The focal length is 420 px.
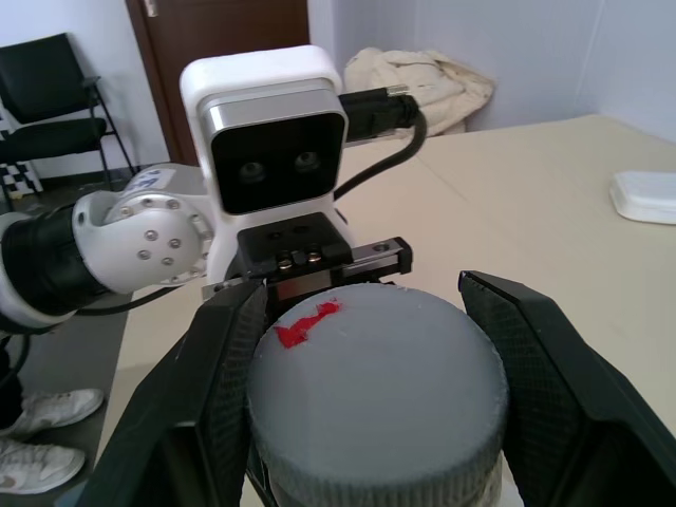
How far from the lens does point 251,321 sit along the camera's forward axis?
0.282 ft

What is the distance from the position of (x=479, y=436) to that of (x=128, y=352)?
33.6 centimetres

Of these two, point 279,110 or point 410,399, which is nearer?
point 410,399

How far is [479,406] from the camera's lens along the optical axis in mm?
69

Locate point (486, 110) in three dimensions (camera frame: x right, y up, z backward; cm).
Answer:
(43.3, 39.1, -117.6)

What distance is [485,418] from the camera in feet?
0.22

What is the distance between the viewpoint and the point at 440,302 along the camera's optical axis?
0.296 feet

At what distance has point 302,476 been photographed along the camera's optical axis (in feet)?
0.21

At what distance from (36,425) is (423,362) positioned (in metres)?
1.31

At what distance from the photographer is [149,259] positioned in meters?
0.22

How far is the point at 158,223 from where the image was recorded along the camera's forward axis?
0.696 ft

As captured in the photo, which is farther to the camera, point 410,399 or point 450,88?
point 450,88

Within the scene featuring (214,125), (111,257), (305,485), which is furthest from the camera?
(111,257)

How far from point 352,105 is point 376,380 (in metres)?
0.10

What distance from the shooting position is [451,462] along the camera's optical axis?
0.06m

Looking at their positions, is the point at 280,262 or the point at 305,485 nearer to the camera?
the point at 305,485

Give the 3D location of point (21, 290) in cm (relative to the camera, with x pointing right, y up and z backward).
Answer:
(-16.1, -2.2, -21.6)

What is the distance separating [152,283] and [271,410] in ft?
0.61

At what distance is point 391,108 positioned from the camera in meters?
0.15

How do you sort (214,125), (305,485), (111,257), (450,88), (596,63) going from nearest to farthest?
(305,485)
(214,125)
(111,257)
(596,63)
(450,88)

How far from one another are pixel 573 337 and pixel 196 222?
0.19 meters

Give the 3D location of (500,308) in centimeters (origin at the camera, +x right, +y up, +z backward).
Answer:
(3.3, -1.2, -8.3)

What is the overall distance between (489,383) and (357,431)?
0.079 ft
